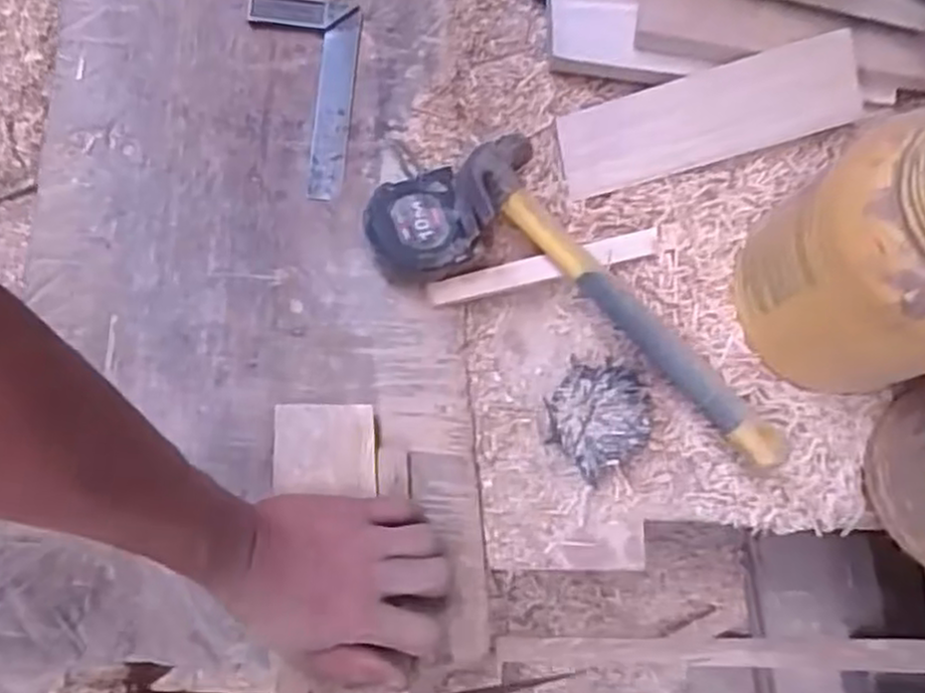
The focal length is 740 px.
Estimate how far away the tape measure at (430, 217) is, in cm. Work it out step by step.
Edge pixels: (372, 252), (480, 222)
Real size ≈ 8.9 cm
Size in pixels = √((480 − 372)² + (252 − 222)²) = 112 px
Distance from the camera = focal length × real size ÷ size in pixels = 740 × 8.9 ÷ 112 = 58.8 cm
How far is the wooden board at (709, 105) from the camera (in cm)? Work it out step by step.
Edge pixels: (560, 163), (858, 73)
Real size ≈ 25.4 cm
Size in pixels = √((858 − 560)² + (163 − 73)²) = 311 px
Distance from the camera = focal length × real size ÷ size in pixels = 740 × 25.4 ÷ 311 = 60.4 cm
